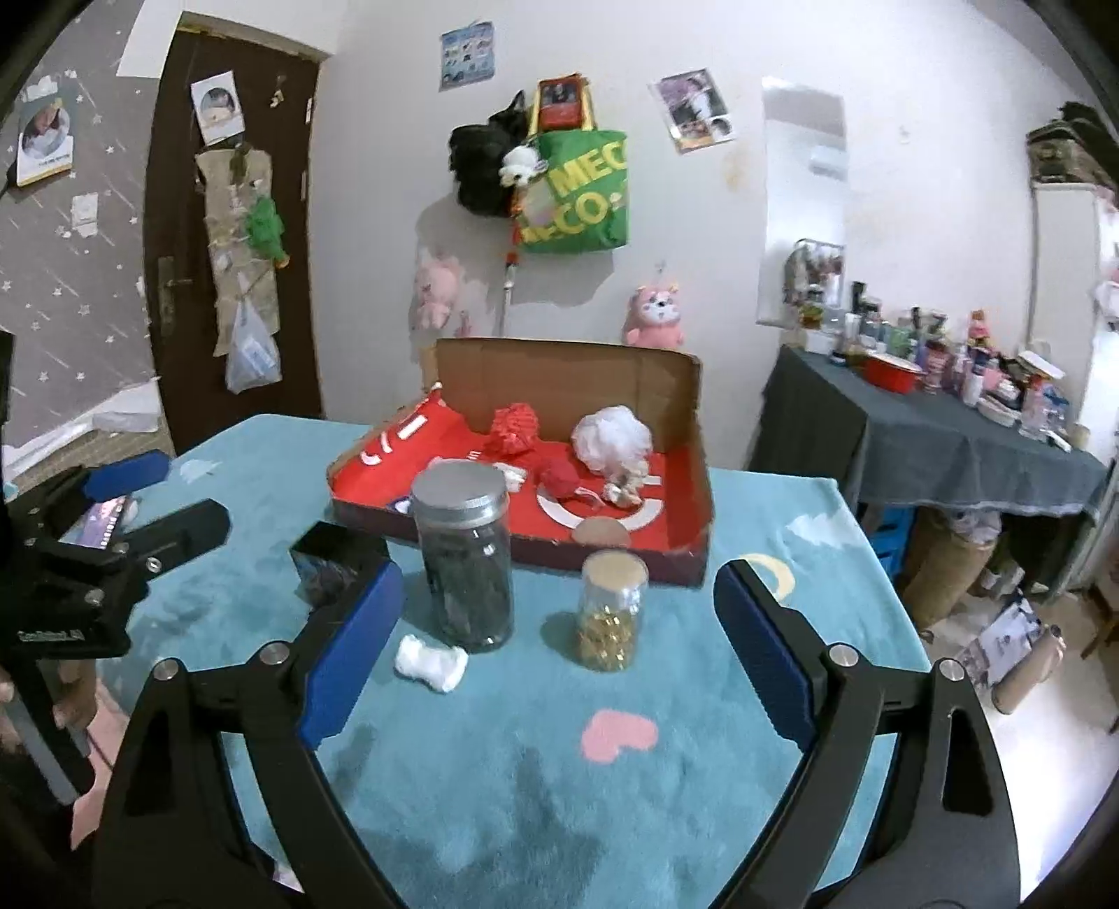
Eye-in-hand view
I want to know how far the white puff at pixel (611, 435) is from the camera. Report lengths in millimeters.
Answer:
486
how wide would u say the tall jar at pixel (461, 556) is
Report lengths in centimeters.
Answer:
5.3
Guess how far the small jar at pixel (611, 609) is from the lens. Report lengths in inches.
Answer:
9.4
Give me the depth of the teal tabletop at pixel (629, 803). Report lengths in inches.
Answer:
6.8
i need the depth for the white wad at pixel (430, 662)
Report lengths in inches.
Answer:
9.7
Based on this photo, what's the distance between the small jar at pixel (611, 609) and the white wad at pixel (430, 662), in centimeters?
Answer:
12.2
